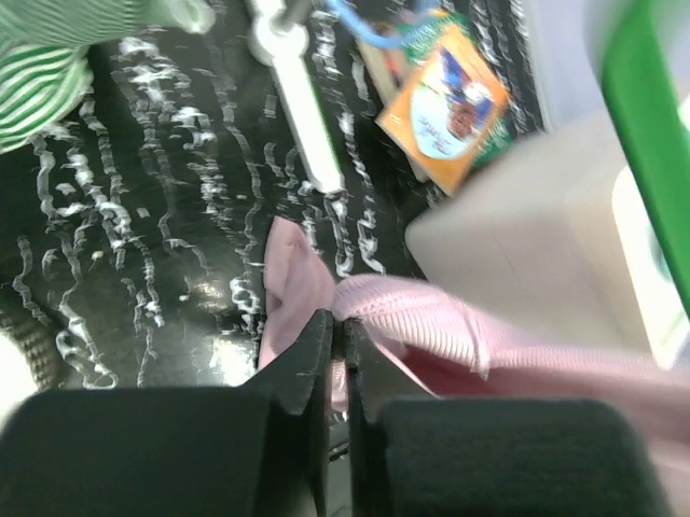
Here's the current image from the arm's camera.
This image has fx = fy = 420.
which farther the orange card near <453, 108> vs the point at <162, 315>: The orange card near <453, 108>
which farther the point at <273, 39> vs the point at <459, 94>: The point at <459, 94>
which farther the point at <9, 358> vs the point at <283, 133>: The point at <283, 133>
